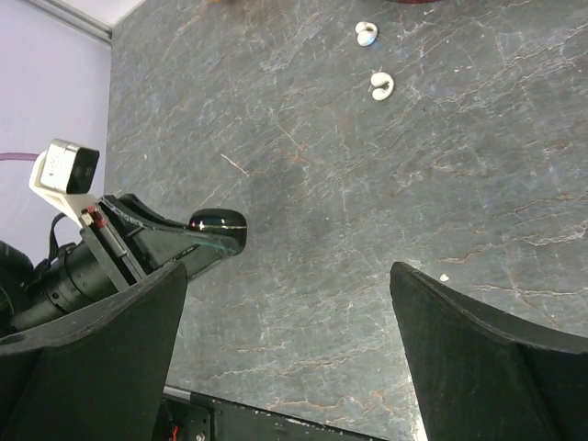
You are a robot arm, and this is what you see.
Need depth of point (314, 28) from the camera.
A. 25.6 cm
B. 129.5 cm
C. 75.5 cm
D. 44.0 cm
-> D. 44.0 cm
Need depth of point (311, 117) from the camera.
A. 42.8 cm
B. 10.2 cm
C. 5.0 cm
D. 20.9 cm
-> A. 42.8 cm
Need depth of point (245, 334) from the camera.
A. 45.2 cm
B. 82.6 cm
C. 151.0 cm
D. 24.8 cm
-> A. 45.2 cm
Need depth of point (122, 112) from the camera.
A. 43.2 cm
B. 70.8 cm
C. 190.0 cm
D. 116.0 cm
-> B. 70.8 cm
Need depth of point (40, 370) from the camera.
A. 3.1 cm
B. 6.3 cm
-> B. 6.3 cm
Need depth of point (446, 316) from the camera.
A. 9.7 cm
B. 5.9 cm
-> A. 9.7 cm
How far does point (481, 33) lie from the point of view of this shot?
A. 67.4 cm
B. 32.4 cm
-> B. 32.4 cm
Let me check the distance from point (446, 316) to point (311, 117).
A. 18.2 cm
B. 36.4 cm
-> B. 36.4 cm
